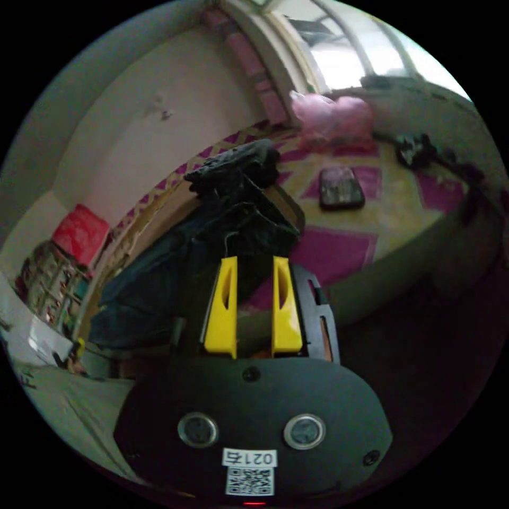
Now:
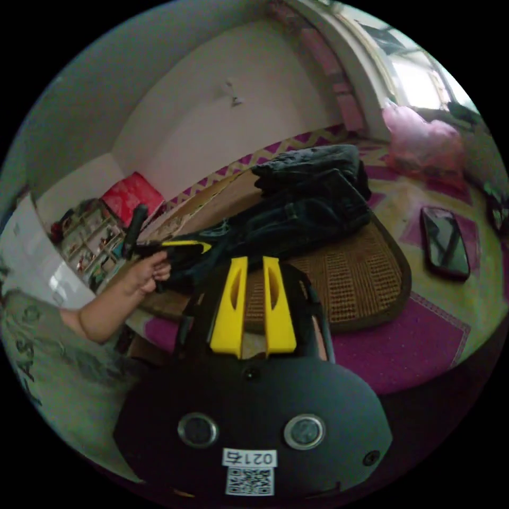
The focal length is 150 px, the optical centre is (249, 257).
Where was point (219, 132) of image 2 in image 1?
[151, 148]
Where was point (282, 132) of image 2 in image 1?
[212, 136]
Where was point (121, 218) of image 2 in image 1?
[74, 256]
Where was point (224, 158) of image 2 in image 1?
[160, 172]
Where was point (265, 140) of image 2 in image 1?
[197, 147]
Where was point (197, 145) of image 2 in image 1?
[133, 164]
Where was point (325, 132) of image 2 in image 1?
[252, 130]
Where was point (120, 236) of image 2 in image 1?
[77, 275]
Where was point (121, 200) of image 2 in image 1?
[70, 237]
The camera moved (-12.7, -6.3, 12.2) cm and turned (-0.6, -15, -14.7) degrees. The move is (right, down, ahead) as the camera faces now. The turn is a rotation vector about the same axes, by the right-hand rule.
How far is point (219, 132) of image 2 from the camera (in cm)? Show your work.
Match in image 1: (151, 148)
Lens distortion: too large to triangulate
Depth ≈ 237.4 cm
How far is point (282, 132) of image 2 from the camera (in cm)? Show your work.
Match in image 1: (212, 136)
Lens distortion: too large to triangulate
Depth ≈ 219.6 cm
